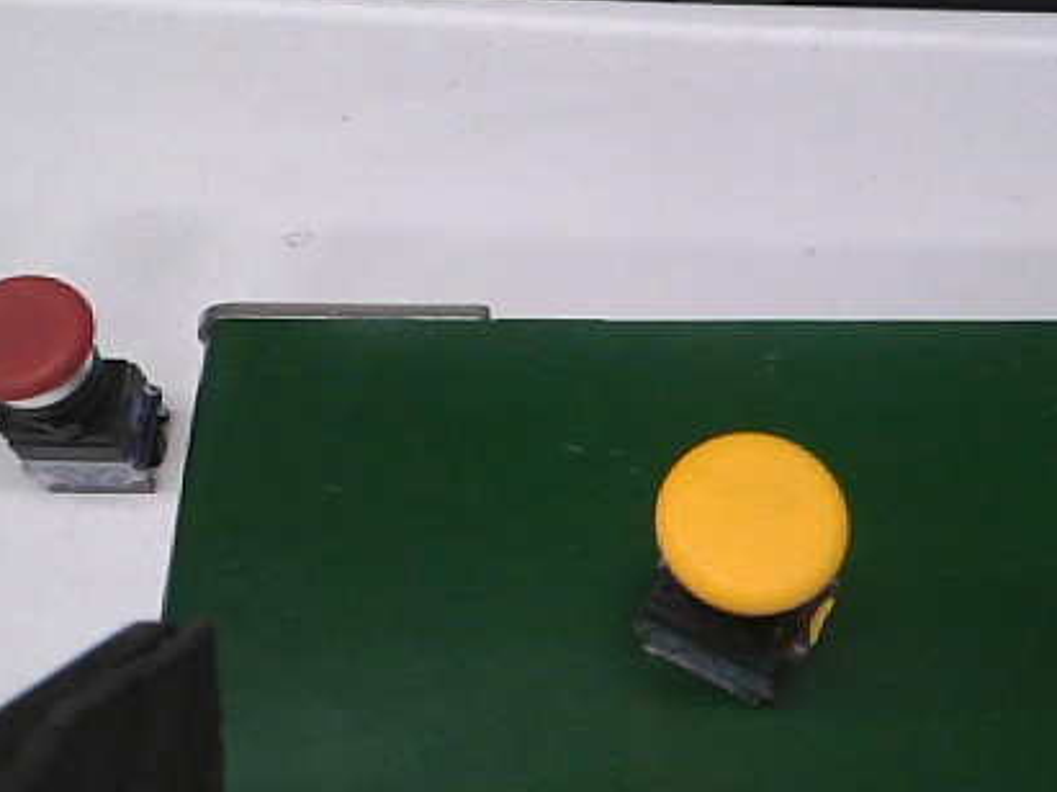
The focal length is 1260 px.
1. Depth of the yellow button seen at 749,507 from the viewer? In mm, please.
265 millimeters
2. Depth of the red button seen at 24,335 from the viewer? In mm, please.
334 millimeters
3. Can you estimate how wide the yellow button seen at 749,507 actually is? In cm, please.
4.0 centimeters
